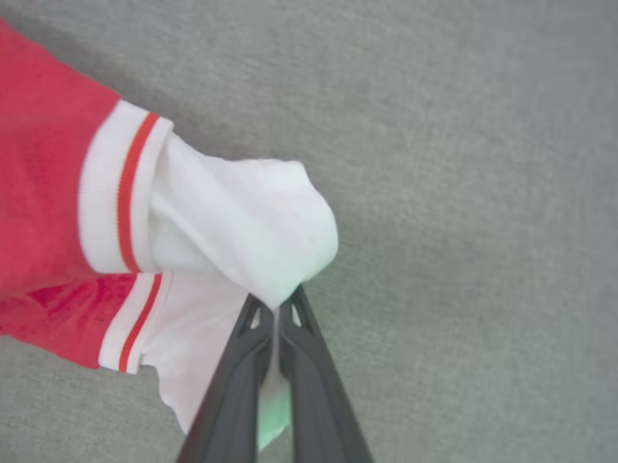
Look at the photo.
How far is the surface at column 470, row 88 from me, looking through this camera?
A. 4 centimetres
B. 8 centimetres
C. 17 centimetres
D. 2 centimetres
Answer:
C
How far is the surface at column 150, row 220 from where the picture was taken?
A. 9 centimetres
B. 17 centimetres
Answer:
A
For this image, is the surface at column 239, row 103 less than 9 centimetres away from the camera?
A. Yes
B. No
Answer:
B
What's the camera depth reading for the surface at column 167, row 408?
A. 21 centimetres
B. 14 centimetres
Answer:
B
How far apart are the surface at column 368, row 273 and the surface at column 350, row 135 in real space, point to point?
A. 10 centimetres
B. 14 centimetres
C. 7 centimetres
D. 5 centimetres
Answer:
C
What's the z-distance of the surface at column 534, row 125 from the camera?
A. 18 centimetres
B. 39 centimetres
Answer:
A
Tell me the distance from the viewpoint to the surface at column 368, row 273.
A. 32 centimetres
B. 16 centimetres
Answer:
B
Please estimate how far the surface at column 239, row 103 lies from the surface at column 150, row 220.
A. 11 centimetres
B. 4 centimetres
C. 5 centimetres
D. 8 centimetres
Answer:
D
